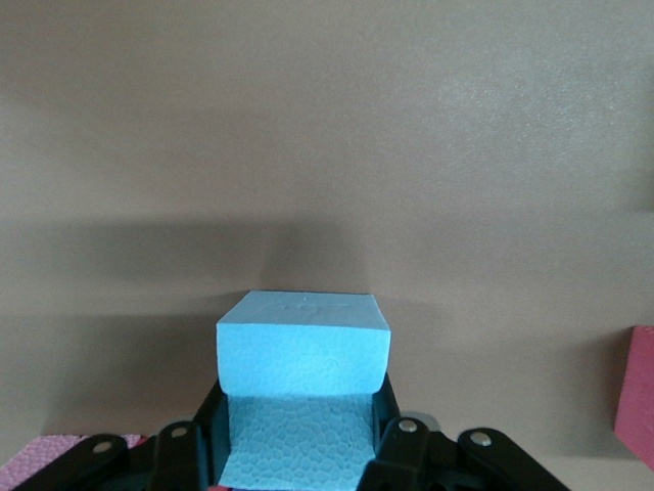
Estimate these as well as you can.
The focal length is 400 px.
- is the camera less than 300 mm away from the light blue block @ [304, 390]
- Yes
- What distance separates the light blue block @ [304, 390] from the spot at pixel [409, 237]?
- Approximately 89 mm
- Given 300 mm, is the spot at pixel [384, 134] nearer the camera than that?
- Yes
- Please report the distance between the lens and the spot at pixel [478, 407].
- Approximately 201 mm
- Using depth, how far is the spot at pixel [312, 235] from the spot at pixel [478, 407]?
- Approximately 122 mm
- Distance, the spot at pixel [133, 120] to the spot at pixel [416, 179]?
- Approximately 136 mm
- Need depth of the spot at pixel [312, 235] from the camera.
- Approximately 190 mm
